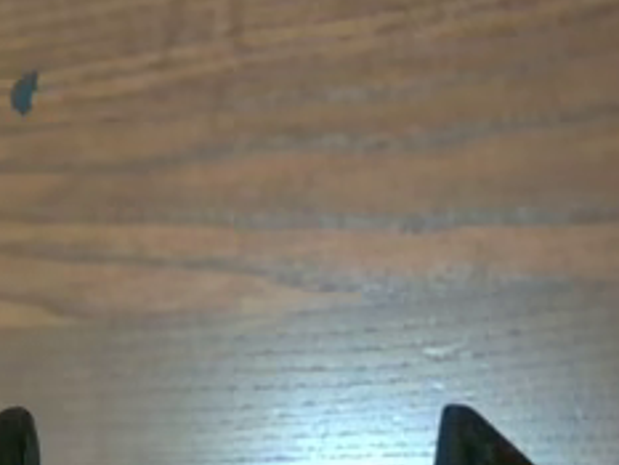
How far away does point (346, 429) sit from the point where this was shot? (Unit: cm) Around 28.2 cm.
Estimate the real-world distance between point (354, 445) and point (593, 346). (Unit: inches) Around 3.1 in.
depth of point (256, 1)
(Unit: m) Around 0.271 m.
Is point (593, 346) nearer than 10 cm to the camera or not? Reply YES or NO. NO.
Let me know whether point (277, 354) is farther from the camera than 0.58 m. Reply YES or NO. NO.
